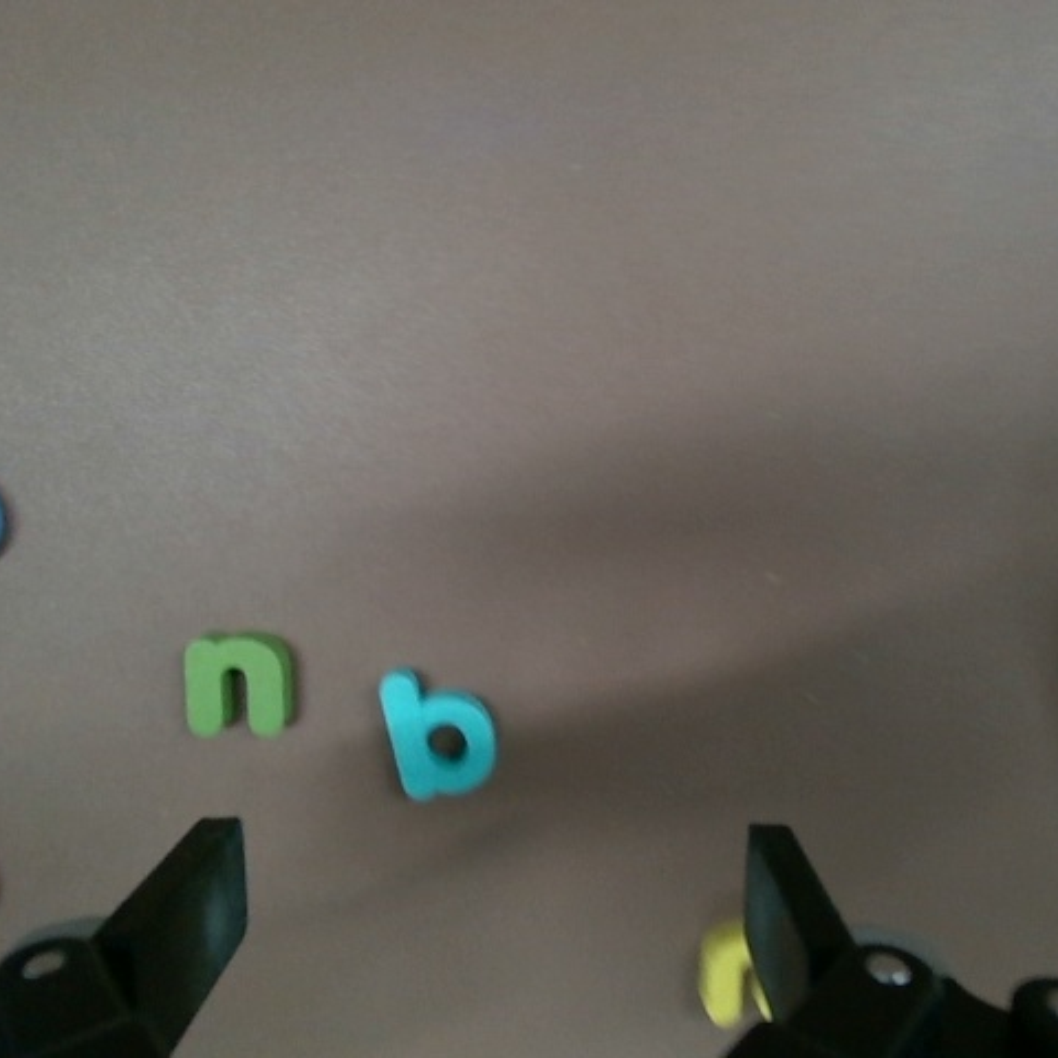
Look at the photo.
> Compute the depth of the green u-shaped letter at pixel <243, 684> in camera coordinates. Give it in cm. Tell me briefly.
Its depth is about 21.0cm.
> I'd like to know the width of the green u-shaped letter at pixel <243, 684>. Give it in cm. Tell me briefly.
2.6cm
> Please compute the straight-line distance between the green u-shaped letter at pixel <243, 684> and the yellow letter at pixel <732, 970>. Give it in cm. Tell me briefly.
Somewhere around 14.5cm.
